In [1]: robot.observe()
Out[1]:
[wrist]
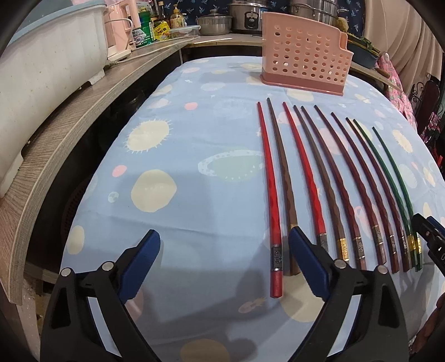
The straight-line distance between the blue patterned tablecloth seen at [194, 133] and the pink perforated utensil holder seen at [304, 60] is 0.246 m.
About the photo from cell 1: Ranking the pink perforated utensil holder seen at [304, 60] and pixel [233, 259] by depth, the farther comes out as the pink perforated utensil holder seen at [304, 60].
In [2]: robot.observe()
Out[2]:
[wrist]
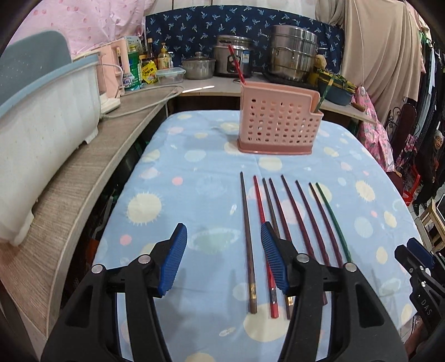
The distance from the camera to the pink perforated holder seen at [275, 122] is 0.321 m.
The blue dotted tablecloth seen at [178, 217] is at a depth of 0.249 m.
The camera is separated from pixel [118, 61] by 0.434 m.
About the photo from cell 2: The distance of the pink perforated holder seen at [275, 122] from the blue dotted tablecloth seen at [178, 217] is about 0.255 m.
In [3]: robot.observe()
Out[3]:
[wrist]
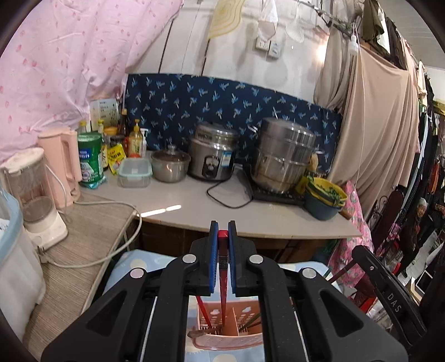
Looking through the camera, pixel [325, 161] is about 0.982 m away.
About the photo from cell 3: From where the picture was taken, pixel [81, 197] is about 0.451 m away.
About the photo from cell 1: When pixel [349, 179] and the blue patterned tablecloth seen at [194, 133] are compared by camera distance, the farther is the blue patterned tablecloth seen at [194, 133].
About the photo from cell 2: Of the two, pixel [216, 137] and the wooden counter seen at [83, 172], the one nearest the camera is the wooden counter seen at [83, 172].
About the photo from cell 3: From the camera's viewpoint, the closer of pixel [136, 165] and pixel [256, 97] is pixel [136, 165].
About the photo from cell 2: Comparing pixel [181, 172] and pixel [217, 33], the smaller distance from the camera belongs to pixel [181, 172].
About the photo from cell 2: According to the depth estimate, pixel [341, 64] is 0.795 m from the camera.
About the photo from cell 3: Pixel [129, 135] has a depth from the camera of 0.800 m.
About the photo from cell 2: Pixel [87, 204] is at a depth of 0.181 m.
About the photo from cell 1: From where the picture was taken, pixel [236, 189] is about 0.151 m away.
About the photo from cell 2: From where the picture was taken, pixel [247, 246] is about 0.218 m away.
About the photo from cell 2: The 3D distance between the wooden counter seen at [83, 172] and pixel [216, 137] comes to 0.314 m.
